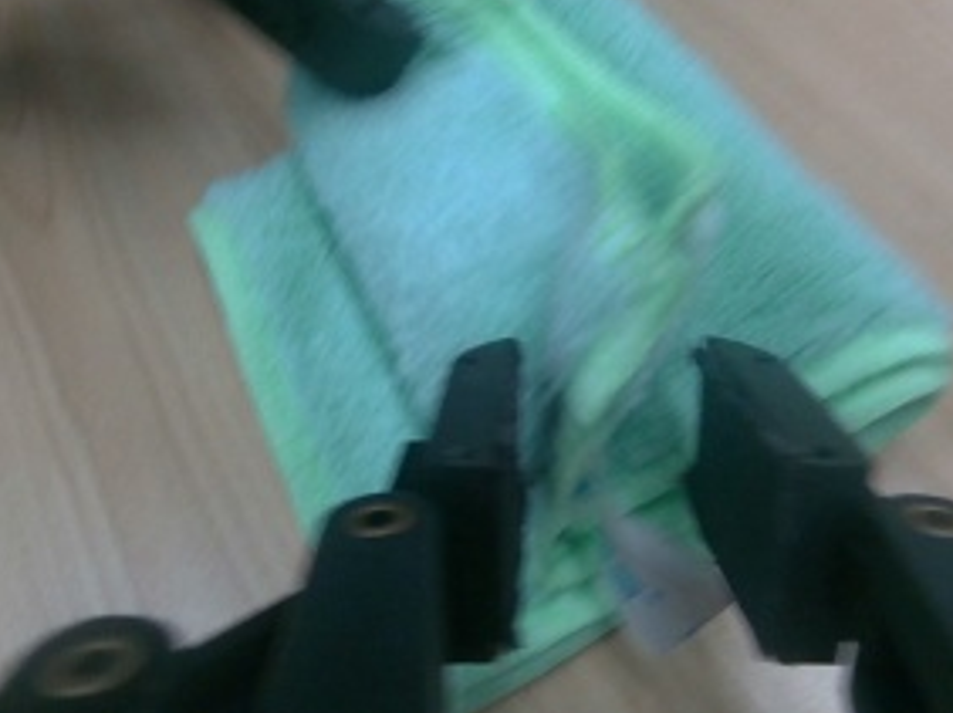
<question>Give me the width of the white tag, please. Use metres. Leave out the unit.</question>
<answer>0.012</answer>
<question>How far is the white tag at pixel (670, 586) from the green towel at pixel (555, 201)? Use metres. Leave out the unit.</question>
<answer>0.062</answer>
